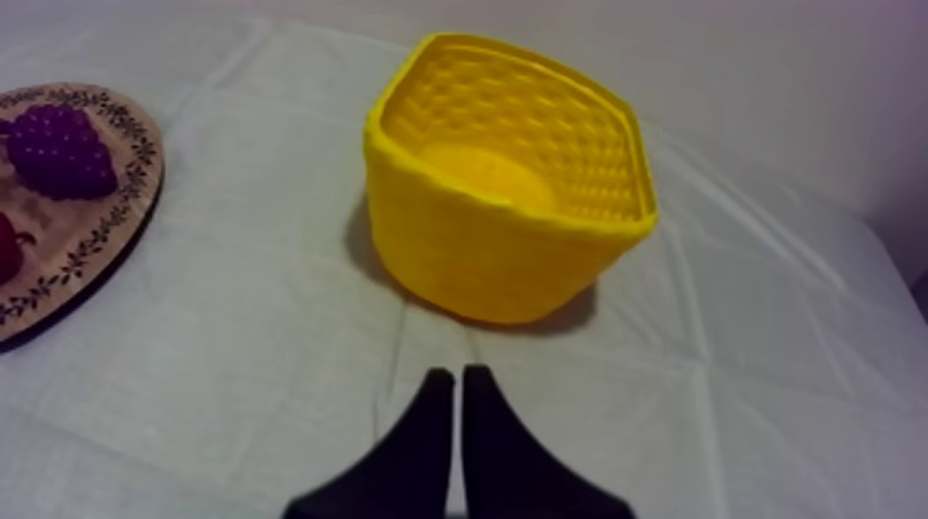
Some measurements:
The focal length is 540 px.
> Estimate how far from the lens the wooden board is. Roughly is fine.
286 mm.
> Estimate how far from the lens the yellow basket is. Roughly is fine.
458 mm.
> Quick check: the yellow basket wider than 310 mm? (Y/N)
N.
